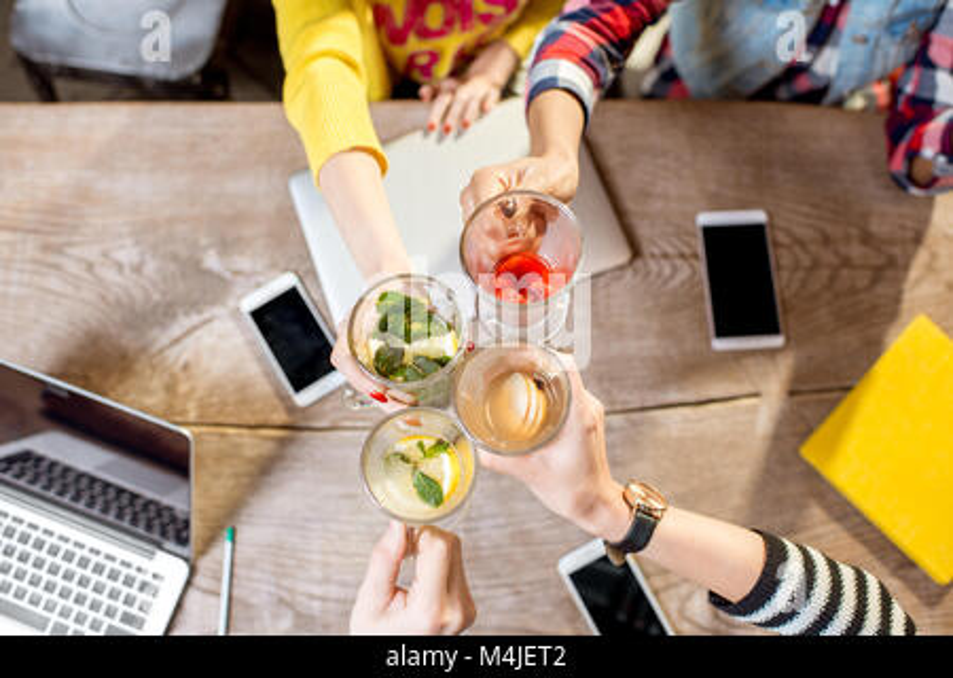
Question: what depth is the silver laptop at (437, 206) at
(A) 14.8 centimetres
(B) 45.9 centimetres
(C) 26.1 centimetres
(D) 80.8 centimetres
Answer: (D)

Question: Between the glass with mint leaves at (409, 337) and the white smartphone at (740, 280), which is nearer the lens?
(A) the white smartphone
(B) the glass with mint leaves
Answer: (B)

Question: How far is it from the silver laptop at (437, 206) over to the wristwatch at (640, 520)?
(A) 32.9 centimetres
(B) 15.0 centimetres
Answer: (A)

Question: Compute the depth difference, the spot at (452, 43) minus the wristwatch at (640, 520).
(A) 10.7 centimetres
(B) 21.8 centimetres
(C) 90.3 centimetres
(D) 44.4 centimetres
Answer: (B)

